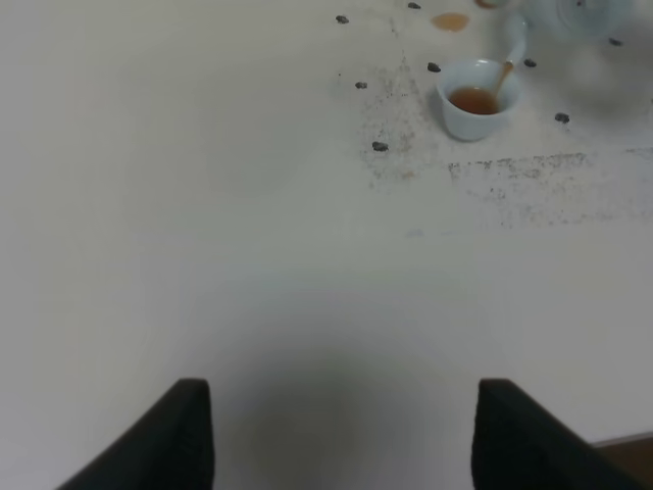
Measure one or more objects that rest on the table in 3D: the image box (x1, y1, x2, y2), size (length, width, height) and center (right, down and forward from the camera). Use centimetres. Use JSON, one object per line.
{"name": "small white cup", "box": [437, 59, 520, 141], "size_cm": [5.5, 4.8, 4.0], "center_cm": [10.3, -9.8, 44.1]}

